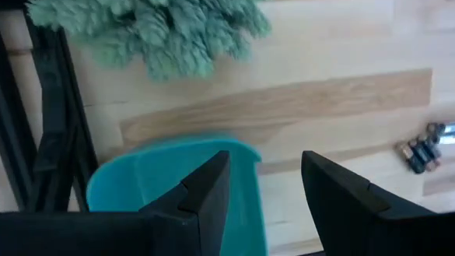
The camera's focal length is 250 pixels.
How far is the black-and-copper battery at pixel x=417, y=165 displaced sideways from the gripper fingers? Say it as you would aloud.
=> twenty-one centimetres right
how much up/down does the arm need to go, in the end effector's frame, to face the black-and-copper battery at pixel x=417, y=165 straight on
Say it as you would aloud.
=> eleven centimetres down
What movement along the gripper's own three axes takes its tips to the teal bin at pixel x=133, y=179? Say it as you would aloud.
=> thirteen centimetres left; eleven centimetres down; fifteen centimetres forward
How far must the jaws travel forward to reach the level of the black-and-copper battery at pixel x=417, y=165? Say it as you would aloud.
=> eighteen centimetres
